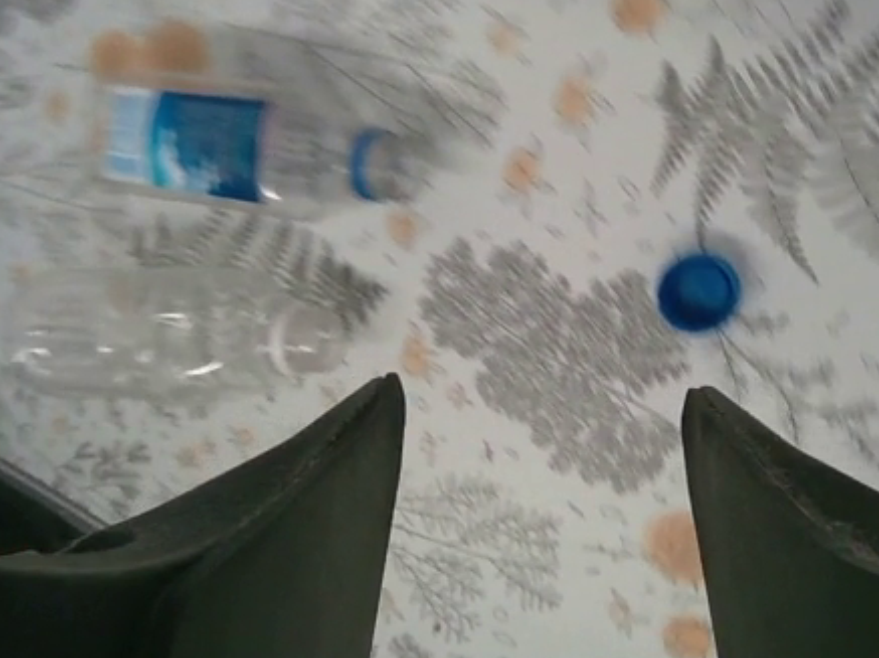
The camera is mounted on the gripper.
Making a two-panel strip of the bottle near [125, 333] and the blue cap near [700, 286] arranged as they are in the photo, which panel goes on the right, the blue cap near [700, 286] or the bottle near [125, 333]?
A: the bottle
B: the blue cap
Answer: B: the blue cap
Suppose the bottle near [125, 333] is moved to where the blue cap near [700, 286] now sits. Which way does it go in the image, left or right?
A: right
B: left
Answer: A: right
